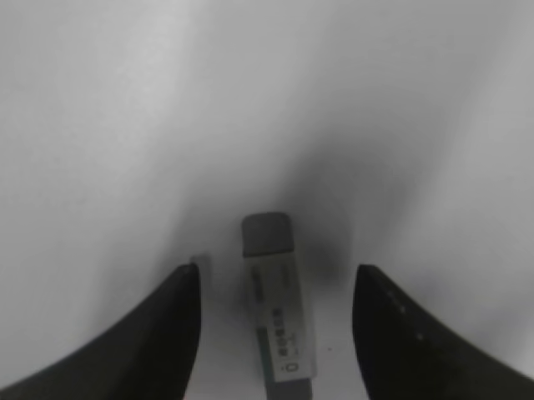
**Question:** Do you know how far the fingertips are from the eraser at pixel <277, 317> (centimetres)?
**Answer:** about 1.0 centimetres

